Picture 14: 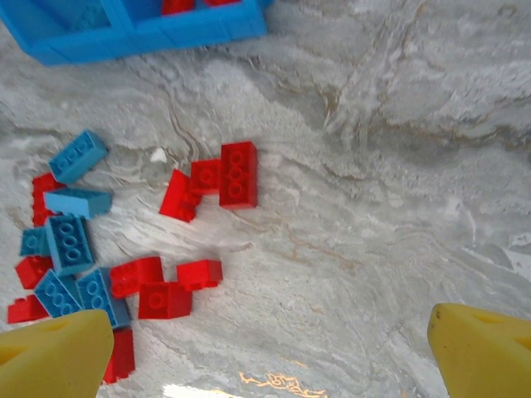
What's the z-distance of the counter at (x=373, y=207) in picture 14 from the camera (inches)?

11.4 in.

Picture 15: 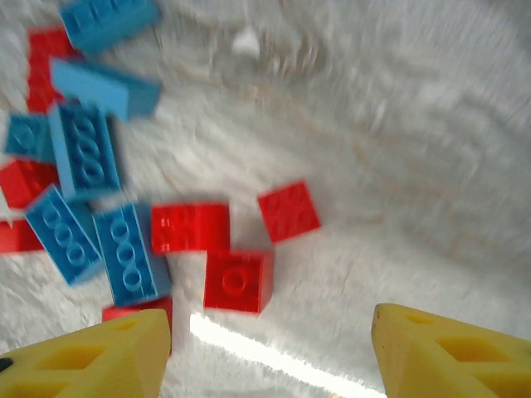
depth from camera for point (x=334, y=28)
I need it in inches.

8.6 in.

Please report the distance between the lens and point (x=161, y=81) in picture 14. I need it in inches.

15.6 in.

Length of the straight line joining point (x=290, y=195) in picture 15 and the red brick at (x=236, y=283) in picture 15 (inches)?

2.3 in.

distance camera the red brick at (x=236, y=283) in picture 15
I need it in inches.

7.0 in.

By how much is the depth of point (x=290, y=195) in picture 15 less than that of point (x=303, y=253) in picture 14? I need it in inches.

4.0 in.

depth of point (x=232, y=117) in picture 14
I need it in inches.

14.0 in.

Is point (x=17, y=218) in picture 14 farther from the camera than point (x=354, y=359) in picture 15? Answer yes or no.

Yes.

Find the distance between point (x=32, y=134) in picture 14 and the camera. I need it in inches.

17.2 in.

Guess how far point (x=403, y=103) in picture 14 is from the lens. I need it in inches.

12.0 in.

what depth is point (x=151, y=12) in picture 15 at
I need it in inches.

9.0 in.

